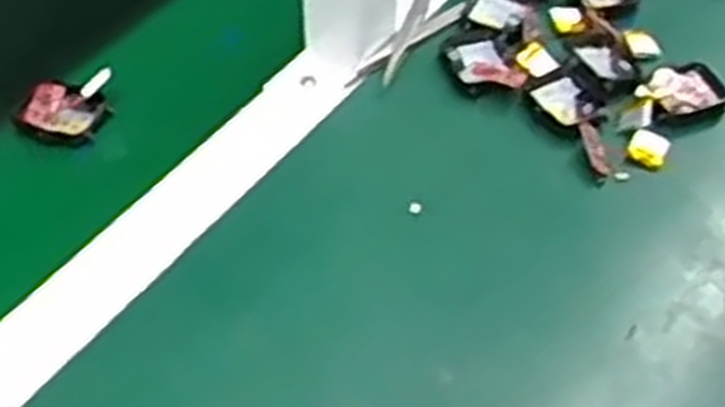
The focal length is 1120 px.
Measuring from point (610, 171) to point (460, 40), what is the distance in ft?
0.41

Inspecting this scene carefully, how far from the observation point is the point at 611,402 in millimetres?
510

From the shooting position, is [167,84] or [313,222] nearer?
[313,222]

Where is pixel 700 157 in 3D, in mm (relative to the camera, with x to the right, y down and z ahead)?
(181, -25, 595)

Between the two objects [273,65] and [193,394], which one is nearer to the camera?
[193,394]

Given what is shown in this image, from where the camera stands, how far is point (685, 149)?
0.60 m

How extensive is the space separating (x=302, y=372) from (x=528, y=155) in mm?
168

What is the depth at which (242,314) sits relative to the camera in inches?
21.55

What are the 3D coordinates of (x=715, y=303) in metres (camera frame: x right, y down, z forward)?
(0.172, 0.049, 0.538)

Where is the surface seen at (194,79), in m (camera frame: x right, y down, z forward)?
(-0.108, -0.080, 0.739)

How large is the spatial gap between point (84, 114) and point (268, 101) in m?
0.10

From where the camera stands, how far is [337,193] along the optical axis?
22.90 inches

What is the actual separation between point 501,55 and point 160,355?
0.824 feet

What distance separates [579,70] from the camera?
0.62 metres

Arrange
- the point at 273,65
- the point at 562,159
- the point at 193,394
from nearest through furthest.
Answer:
the point at 193,394
the point at 562,159
the point at 273,65

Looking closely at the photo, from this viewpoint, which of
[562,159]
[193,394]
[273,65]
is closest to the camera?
[193,394]

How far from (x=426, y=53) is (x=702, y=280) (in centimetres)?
20.8

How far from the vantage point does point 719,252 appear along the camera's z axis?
0.56 m

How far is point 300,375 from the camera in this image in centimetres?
53.7

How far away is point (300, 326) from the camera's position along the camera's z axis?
544mm

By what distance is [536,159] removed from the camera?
593 mm

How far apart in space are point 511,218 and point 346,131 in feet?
0.34

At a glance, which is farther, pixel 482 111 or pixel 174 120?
pixel 174 120
